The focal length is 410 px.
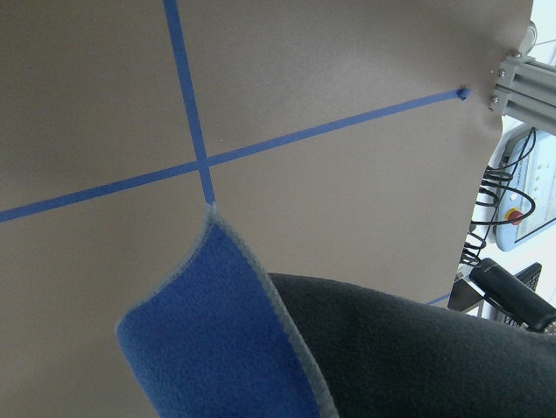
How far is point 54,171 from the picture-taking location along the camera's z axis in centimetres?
34.2

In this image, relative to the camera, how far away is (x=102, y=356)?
474 millimetres

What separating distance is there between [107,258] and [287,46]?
0.269m

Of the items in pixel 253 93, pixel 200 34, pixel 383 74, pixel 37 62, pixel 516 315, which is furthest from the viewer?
pixel 516 315

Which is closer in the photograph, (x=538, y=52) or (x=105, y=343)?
(x=105, y=343)

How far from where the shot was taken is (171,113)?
0.358 m

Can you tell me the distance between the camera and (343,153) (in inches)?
18.32

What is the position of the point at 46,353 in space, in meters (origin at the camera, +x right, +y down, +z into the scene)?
(-0.251, 0.157, 0.440)

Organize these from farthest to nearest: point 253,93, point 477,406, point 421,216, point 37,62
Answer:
point 421,216
point 253,93
point 37,62
point 477,406

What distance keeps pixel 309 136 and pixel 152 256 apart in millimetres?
209

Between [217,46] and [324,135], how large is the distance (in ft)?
0.495

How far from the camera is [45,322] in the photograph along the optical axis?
418 mm

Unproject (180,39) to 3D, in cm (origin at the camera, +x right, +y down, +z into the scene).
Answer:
(-7.8, -13.6, 33.0)

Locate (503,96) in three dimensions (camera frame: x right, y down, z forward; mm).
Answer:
(273, -136, 494)

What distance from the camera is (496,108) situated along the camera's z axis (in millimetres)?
510

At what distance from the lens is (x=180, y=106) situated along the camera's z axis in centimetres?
35.9

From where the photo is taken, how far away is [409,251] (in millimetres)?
623

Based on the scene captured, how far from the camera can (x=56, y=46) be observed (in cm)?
29.6

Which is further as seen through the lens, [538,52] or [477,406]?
[538,52]

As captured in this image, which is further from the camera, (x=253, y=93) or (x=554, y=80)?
(x=554, y=80)

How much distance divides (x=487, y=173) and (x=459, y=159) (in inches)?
6.91

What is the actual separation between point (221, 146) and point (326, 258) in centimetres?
23.2

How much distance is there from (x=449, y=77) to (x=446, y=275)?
1.220 feet
